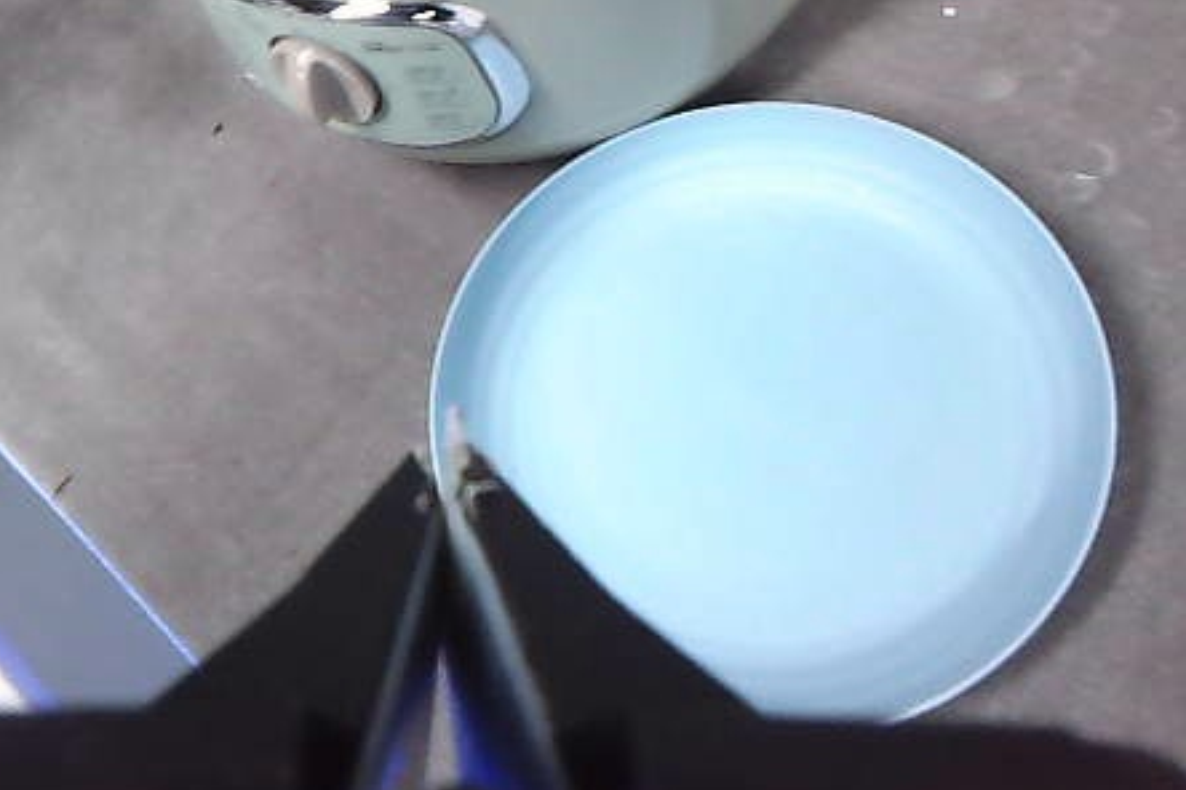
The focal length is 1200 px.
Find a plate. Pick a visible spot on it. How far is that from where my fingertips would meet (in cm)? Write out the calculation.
Where the fingertips would meet: pixel (445, 479), depth ≈ 13.4 cm
Plate: pixel (773, 415), depth ≈ 37.8 cm
Ahead = object depth - fingertip depth = 37.8 - 13.4 = 24.4 cm
Right of the fingertips ≈ 10.3 cm
Down from the fingertips ≈ 2.7 cm
Total distance = sqrt(ahead^2 + right^2 + down^2) = sqrt(24.4^2 + 10.3^2 + 2.7^2) = 26.6 cm
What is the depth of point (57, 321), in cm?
48.8
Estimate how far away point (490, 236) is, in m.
0.446
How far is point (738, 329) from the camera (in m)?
0.395
